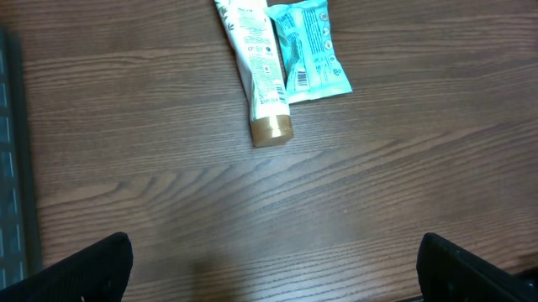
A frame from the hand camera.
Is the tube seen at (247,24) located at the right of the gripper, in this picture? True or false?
false
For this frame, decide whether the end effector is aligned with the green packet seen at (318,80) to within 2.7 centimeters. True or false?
false
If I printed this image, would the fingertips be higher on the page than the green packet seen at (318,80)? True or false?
false
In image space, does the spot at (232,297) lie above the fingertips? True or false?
false
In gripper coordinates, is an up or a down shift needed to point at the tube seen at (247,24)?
up
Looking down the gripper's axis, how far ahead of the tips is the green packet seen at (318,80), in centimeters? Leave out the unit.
27.3
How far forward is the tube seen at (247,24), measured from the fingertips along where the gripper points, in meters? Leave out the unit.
0.289
